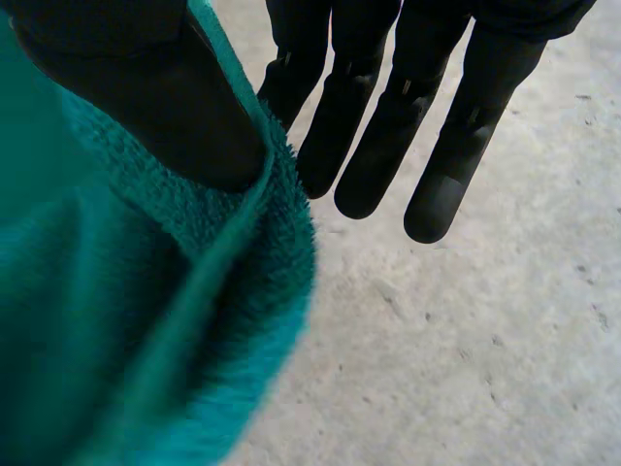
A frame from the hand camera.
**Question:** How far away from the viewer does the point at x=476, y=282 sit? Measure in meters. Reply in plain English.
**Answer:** From the lens, the point at x=476, y=282 is about 0.597 meters away.

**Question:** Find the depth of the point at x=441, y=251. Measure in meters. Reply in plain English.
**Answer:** The point at x=441, y=251 is at a depth of 0.611 meters.

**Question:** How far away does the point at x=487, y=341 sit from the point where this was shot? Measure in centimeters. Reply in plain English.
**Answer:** The point at x=487, y=341 lies at roughly 57.3 centimeters from the camera.

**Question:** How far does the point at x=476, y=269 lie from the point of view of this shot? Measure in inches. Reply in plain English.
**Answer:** The range from the camera to the point at x=476, y=269 is 23.7 inches.

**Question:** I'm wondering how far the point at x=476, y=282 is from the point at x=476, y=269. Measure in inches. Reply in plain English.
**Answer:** The point at x=476, y=282 lies at a distance from the point at x=476, y=269 of about 0.9 inches.

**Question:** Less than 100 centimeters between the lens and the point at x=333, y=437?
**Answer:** yes

